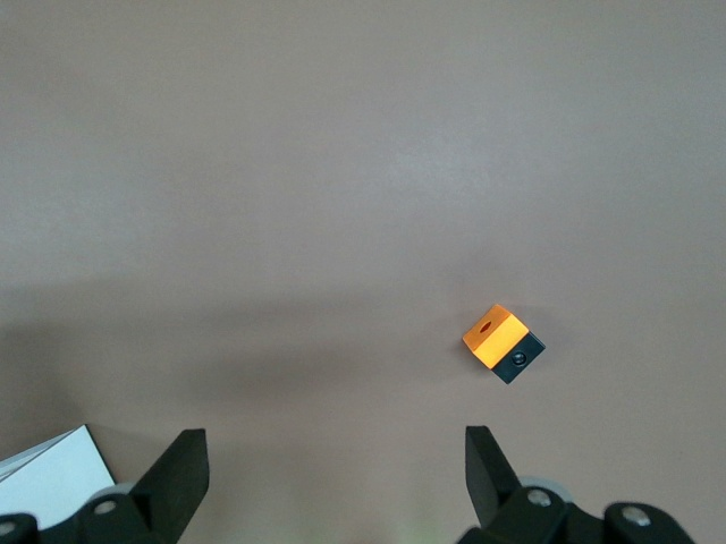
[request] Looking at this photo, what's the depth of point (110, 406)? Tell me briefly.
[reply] Roughly 66.2 cm from the viewpoint.
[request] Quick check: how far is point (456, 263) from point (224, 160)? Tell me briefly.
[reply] Approximately 35.9 cm.
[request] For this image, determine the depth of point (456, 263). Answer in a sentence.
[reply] It's about 62.5 cm away.
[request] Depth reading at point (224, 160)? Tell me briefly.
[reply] About 61.5 cm from the camera.
